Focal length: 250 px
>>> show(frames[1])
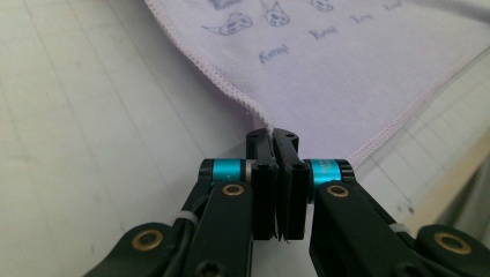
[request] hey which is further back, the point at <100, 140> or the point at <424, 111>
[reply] point at <424, 111>
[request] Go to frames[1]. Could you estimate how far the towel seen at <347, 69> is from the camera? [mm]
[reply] 175
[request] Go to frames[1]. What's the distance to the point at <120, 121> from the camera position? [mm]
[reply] 111
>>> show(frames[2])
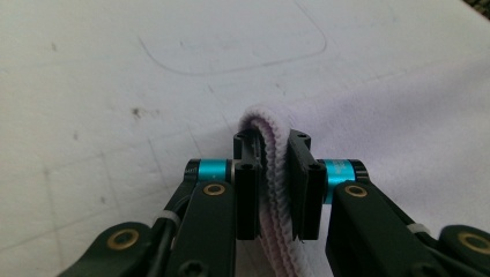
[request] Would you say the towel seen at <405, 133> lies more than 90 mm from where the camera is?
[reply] yes
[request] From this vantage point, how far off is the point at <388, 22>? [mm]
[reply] 262
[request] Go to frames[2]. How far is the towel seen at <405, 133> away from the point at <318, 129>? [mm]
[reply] 77
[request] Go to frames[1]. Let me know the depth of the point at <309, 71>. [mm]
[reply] 163
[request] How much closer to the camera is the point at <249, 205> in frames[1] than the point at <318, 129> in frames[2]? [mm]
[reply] 80
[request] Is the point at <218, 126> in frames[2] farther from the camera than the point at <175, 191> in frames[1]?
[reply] yes
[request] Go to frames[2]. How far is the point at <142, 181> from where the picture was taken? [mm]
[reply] 104
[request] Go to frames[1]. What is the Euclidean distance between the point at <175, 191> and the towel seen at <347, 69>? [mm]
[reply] 141
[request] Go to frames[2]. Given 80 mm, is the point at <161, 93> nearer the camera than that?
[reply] no
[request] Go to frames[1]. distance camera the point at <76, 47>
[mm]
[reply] 127
